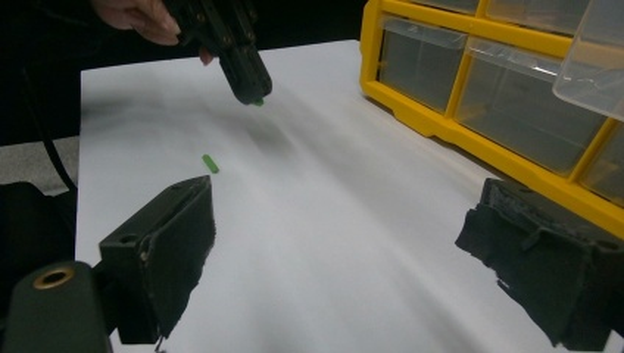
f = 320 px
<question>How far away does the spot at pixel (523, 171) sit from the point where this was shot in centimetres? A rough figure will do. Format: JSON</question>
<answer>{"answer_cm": 27}</answer>
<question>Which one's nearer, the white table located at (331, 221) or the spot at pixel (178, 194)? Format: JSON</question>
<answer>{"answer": "spot at pixel (178, 194)"}</answer>
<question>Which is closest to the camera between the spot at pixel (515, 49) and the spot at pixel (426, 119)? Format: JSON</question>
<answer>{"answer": "spot at pixel (515, 49)"}</answer>
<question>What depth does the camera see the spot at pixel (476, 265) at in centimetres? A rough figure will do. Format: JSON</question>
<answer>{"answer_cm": 21}</answer>
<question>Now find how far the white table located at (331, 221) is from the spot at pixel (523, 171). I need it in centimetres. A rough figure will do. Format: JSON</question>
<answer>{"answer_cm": 17}</answer>
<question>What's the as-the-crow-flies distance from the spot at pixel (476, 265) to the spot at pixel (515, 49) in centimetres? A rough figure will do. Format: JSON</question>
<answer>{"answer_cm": 17}</answer>
